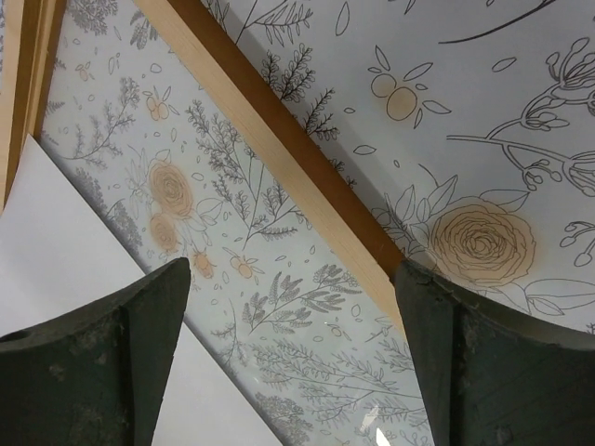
Work out how far the surface at (x=276, y=372) is from the surface at (x=157, y=329). -> Straight line: 0.164 meters.
Measure the straight-line distance from the surface at (x=328, y=59) to the surface at (x=359, y=155). -> My estimate is 0.041 meters.
Depth reading at the surface at (x=359, y=155)? -> Roughly 0.158 meters.
